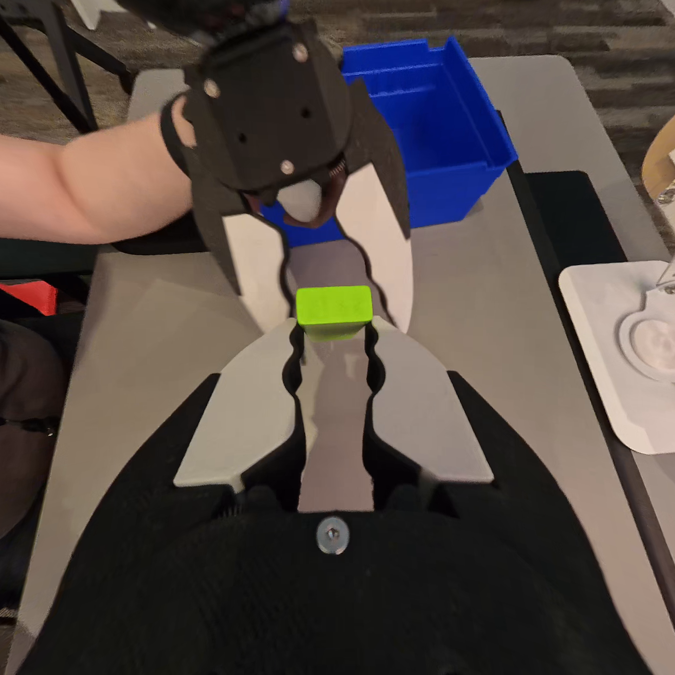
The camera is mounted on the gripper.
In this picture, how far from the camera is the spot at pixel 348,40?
roughly 1.731 m
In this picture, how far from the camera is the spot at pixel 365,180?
roughly 0.138 m
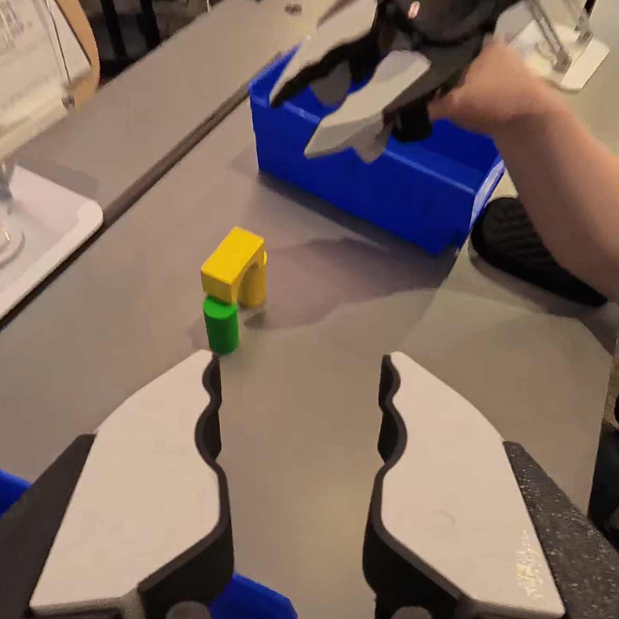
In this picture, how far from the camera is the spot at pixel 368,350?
roughly 0.458 m
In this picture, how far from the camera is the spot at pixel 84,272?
roughly 0.477 m
